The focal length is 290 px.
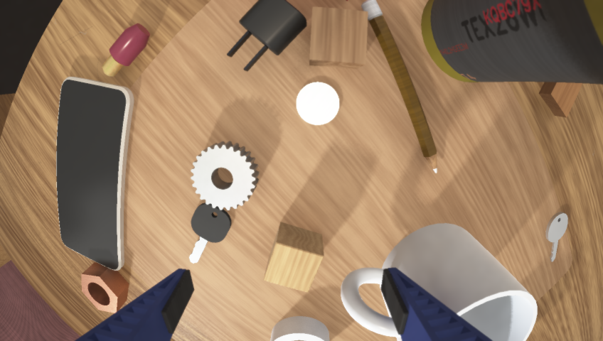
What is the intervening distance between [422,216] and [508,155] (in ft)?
0.258

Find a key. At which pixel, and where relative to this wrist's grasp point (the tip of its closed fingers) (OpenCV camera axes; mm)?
(208, 227), offset (-54, -18, 48)

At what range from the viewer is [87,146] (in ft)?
0.541

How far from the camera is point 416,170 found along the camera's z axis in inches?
6.80

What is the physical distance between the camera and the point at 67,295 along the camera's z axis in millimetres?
215

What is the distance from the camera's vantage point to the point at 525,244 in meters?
0.186

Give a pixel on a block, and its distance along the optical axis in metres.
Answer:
(338, 38), 0.129 metres

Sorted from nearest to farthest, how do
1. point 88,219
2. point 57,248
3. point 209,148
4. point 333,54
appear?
point 333,54 < point 209,148 < point 88,219 < point 57,248

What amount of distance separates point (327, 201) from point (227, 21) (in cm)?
12.6

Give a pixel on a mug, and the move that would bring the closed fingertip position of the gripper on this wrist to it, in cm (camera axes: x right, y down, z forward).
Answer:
(451, 282), offset (8.4, 0.1, -0.9)

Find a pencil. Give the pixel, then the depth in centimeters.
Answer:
(402, 80), 15.1 centimeters

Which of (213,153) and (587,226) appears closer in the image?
(213,153)

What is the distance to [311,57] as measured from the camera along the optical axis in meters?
0.132

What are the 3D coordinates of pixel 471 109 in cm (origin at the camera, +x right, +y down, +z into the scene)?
(11.0, -4.0, 16.2)

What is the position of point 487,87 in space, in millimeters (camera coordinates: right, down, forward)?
(122, -54, 157)

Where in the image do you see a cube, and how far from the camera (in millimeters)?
(294,257), 158 millimeters

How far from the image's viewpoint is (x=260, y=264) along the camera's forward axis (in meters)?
0.192

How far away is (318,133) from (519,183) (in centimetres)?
15.6

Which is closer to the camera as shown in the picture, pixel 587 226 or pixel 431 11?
pixel 431 11

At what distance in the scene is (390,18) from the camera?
0.150 meters

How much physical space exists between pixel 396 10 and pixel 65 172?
0.257 meters

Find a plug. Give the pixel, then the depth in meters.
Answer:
(270, 27), 0.132 meters

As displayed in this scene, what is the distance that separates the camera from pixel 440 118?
0.164m
